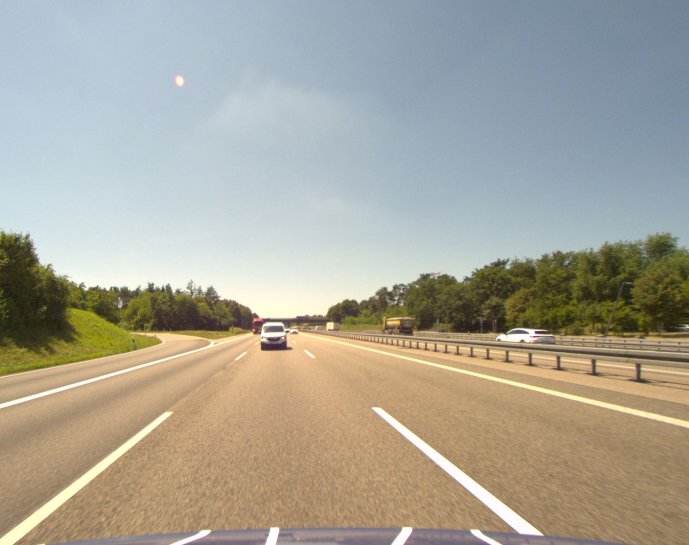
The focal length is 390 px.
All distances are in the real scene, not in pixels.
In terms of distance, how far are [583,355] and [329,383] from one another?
6.83 meters

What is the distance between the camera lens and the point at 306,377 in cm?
1228

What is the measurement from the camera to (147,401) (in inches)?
321

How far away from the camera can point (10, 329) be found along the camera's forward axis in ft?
64.4

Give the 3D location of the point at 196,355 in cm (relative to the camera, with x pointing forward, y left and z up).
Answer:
(2174, 894, -489)

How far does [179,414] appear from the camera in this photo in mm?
6845

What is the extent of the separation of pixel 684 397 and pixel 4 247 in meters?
31.0

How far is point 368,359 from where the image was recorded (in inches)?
717

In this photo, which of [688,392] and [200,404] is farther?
[688,392]

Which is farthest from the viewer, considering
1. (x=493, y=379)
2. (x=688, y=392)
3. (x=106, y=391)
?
(x=493, y=379)

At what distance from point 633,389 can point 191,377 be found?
12076 mm

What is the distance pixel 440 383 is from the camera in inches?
440

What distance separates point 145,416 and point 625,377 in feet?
43.9

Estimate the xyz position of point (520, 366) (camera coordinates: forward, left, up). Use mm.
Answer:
(15429, -6251, -3571)

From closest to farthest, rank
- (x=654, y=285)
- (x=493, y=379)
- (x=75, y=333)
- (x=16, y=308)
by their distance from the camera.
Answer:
(x=493, y=379)
(x=16, y=308)
(x=75, y=333)
(x=654, y=285)

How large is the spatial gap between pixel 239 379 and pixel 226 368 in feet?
11.3

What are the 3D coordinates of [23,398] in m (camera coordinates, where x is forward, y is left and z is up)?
(8.08, 7.92, -3.03)

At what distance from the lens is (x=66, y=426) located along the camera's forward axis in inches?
229

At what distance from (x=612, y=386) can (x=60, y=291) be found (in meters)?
32.9

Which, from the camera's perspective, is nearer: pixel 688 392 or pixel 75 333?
pixel 688 392

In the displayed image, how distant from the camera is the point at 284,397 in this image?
8.69 m

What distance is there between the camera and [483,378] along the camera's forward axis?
12141 millimetres
